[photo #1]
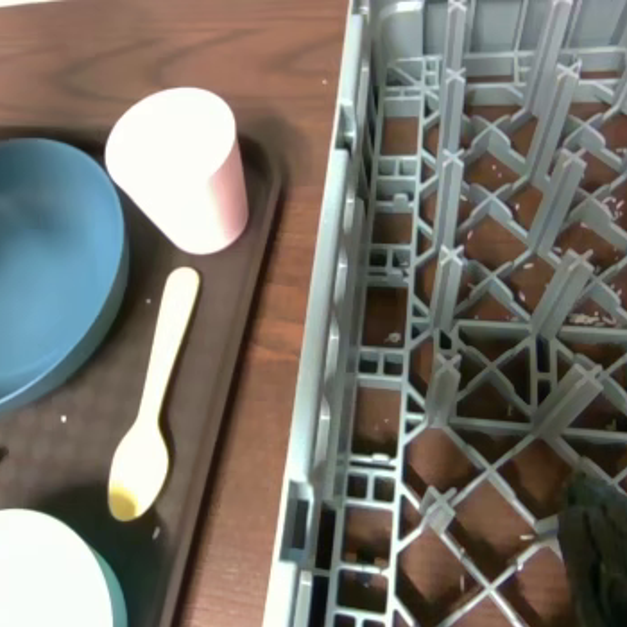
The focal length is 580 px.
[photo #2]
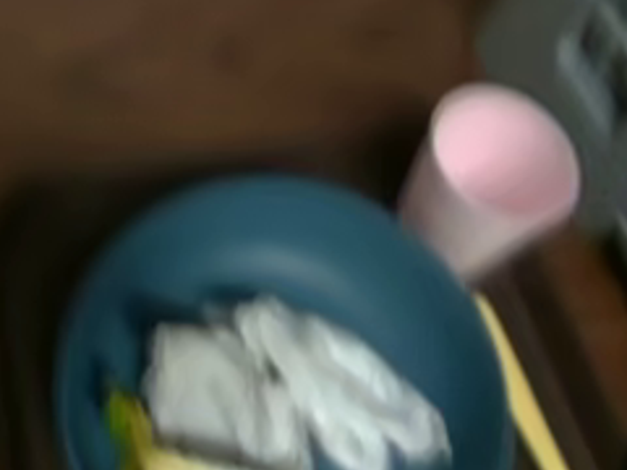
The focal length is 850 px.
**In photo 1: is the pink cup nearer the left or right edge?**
left

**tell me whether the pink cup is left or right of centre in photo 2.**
right

